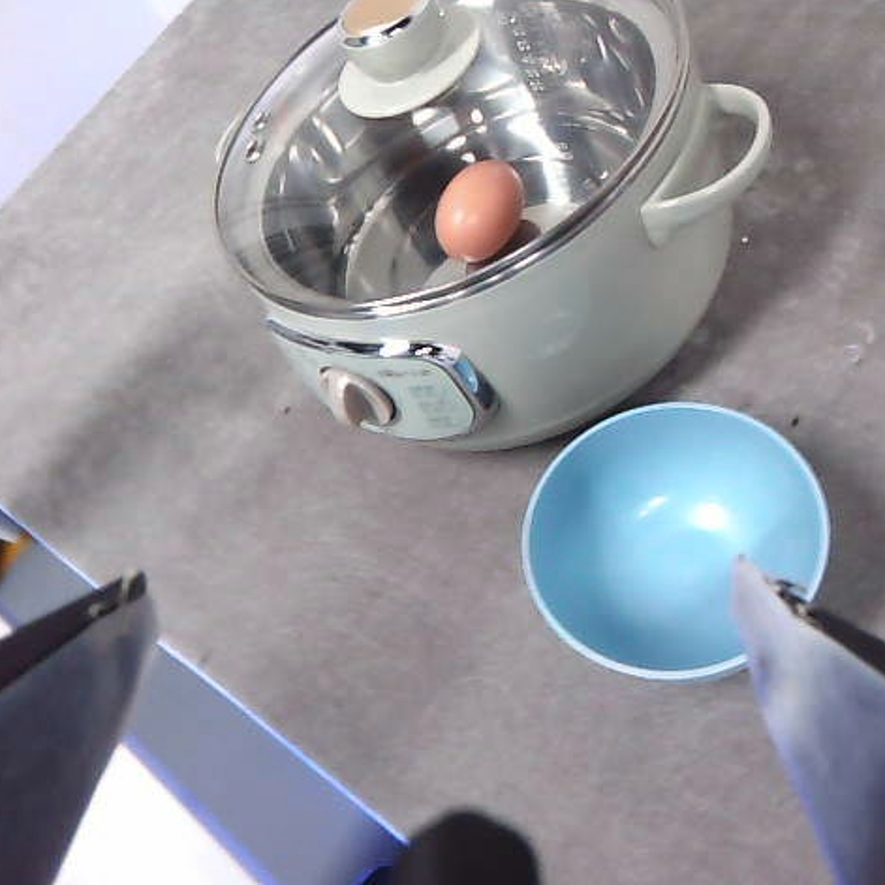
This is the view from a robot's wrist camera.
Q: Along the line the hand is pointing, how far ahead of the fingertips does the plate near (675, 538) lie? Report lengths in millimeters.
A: 223 mm.
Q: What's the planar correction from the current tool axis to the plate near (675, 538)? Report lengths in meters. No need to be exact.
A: 0.10 m right, 0.11 m down.
